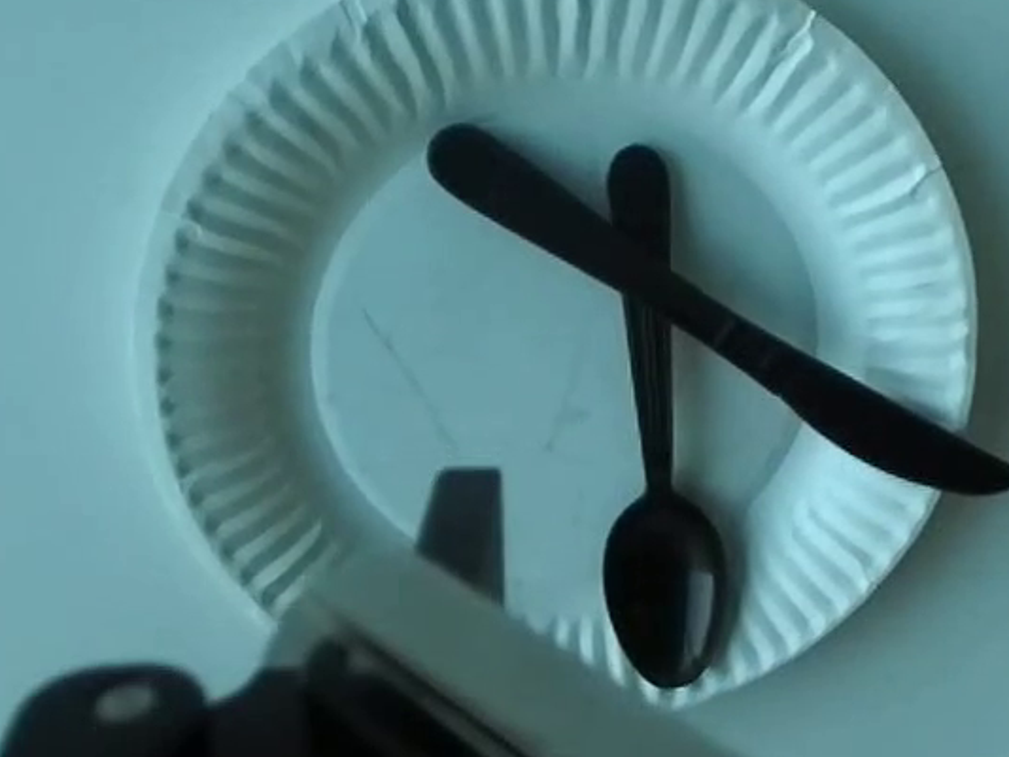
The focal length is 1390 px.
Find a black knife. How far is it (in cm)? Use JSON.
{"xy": [883, 435], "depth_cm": 38.0}
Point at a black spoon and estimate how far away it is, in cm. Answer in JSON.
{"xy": [664, 557], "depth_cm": 39.7}
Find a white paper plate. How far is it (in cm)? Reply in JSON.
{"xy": [378, 350], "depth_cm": 37.7}
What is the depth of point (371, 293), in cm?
37.1
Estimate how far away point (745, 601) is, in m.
0.410
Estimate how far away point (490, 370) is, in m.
0.382
